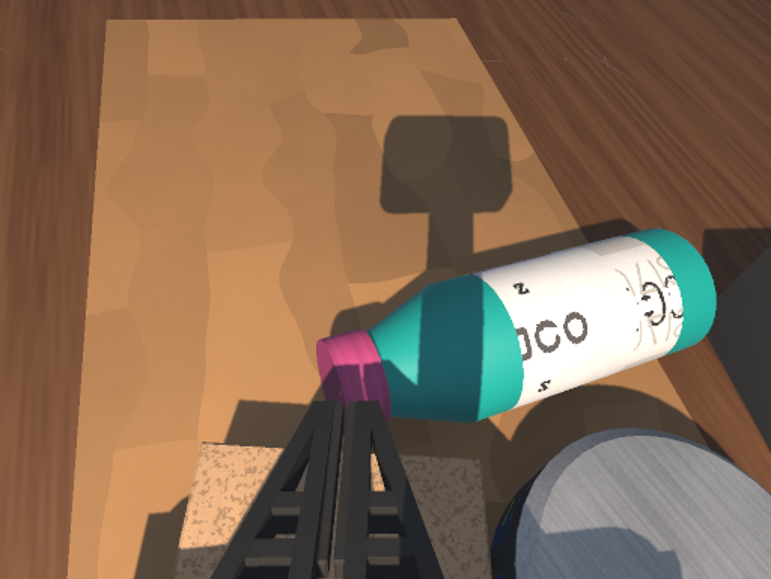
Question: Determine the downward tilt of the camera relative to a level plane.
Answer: Approximately 53 degrees.

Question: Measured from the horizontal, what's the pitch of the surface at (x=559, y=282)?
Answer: Approximately 4 degrees.

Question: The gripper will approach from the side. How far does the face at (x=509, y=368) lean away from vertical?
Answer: Approximately 41 degrees.

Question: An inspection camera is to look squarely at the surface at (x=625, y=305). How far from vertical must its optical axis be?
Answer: Approximately 29 degrees.

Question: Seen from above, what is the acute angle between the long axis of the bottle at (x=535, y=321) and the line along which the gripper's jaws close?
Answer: Approximately 22 degrees.

